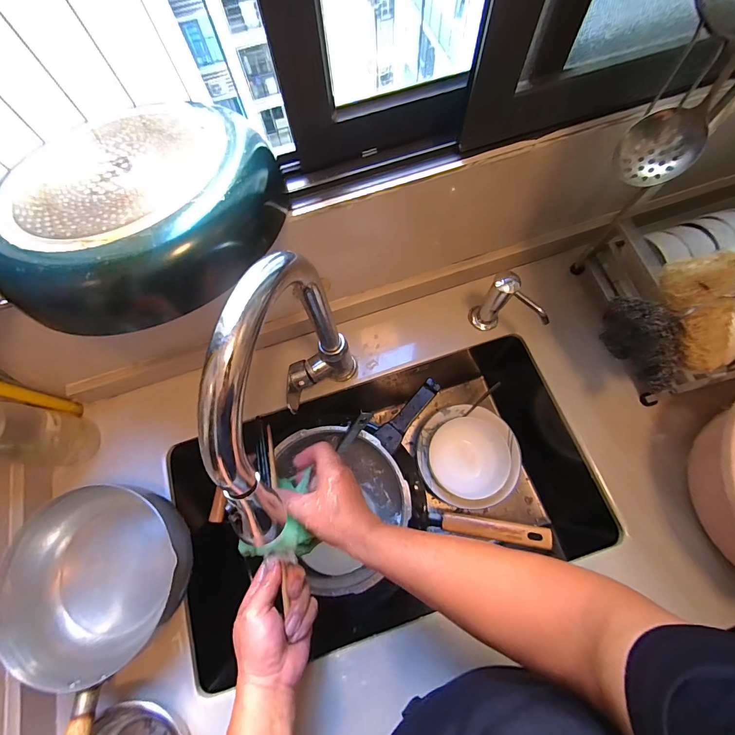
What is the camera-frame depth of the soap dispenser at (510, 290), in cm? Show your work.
Edges: (468, 317), (548, 317)
Physical size across the view ≈ 13.0 cm
Apparent size = 548 - 468 = 80 px
Focal length ≈ 350 px
Depth = focal length · physical size / apparent size = 350 · 13.0 / 80 = 56.9 cm
